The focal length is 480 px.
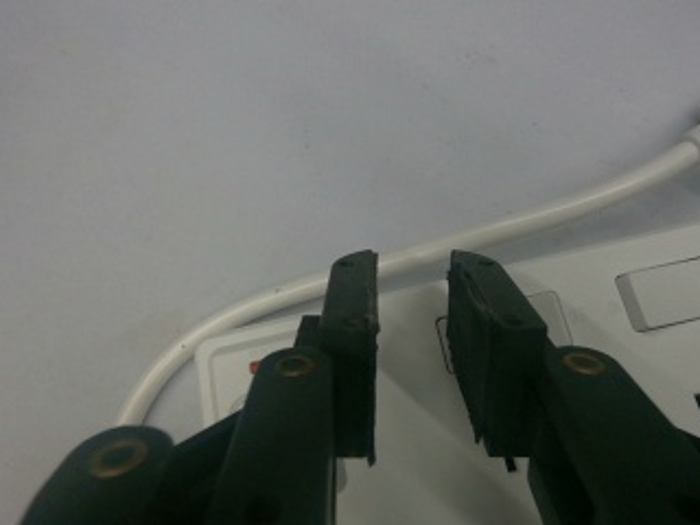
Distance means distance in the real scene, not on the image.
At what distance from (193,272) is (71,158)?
7.1 cm

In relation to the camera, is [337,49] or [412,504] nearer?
[412,504]

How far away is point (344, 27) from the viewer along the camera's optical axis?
17.7 cm

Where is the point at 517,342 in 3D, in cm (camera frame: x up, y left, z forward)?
(-1.1, -2.4, 6.7)

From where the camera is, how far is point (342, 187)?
0.521 feet

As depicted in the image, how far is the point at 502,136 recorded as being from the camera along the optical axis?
154 mm

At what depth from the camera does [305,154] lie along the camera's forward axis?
165mm

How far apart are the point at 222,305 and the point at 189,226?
0.03 m

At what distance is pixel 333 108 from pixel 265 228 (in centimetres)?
4.9

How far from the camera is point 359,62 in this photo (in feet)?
0.56

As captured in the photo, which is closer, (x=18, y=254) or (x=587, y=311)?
(x=587, y=311)

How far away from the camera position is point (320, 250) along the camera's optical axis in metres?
0.15

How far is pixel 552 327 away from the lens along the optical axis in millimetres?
110

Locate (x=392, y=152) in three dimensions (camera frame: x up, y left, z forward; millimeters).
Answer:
(37, -14, 159)

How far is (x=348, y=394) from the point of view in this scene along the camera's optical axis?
2.93 inches

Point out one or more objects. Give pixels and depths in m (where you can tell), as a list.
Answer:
- power strip (674,362): 0.103 m
- cable (521,224)

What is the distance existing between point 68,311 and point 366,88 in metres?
0.13

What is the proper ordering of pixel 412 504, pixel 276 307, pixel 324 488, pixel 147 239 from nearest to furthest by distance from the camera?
pixel 324 488
pixel 412 504
pixel 276 307
pixel 147 239
